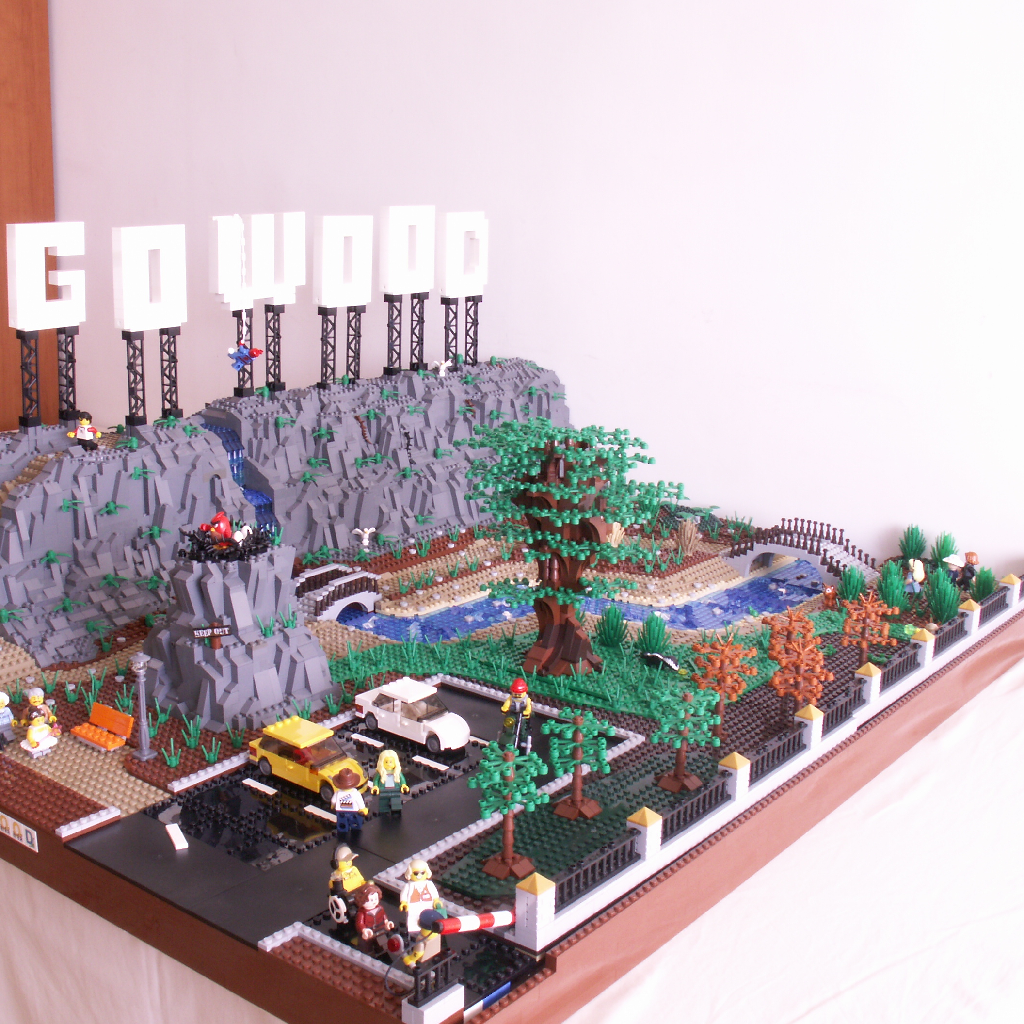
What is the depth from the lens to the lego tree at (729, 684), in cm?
106.3
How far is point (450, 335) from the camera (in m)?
1.722
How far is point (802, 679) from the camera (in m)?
1.043
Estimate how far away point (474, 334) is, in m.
1.748
